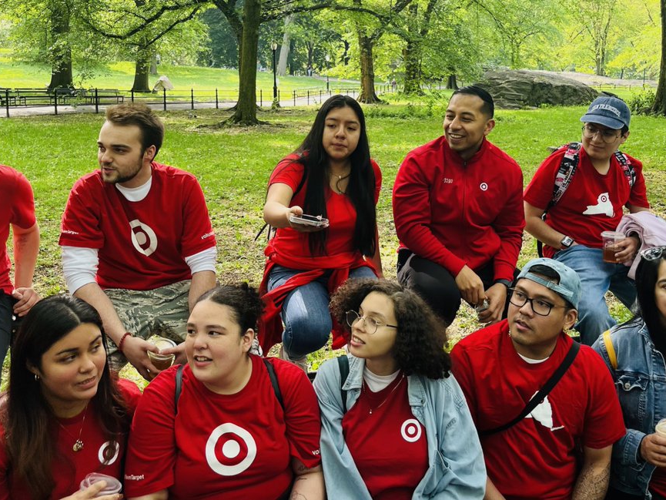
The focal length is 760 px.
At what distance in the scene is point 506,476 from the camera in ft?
11.0

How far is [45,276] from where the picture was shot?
7267mm

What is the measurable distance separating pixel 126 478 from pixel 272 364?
2.39 feet

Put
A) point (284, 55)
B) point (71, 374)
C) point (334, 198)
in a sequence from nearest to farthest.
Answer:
point (71, 374), point (334, 198), point (284, 55)

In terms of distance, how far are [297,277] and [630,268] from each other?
2015 millimetres

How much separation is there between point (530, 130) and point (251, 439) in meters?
17.7

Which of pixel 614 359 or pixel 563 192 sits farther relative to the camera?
pixel 563 192

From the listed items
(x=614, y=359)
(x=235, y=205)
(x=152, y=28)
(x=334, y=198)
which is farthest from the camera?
(x=152, y=28)

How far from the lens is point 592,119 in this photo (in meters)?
4.70

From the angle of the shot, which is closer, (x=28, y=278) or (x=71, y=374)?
(x=71, y=374)

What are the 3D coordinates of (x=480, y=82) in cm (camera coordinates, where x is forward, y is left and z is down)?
(2779, -541, -615)

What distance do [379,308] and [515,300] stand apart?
1.99ft

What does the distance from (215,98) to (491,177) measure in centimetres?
3076

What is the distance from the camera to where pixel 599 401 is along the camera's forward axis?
333 centimetres

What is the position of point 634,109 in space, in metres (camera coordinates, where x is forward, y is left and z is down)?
(24.34, -9.73, -4.52)

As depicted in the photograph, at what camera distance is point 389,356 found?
3.27m

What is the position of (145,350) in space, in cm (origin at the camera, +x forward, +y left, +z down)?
(368, 89, 48)

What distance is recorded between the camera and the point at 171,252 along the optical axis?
4272 millimetres

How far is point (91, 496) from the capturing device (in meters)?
2.77

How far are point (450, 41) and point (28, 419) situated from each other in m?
18.4

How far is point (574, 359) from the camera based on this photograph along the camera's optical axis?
3.36 meters

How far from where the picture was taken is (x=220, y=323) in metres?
3.10

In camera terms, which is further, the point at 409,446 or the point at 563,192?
the point at 563,192
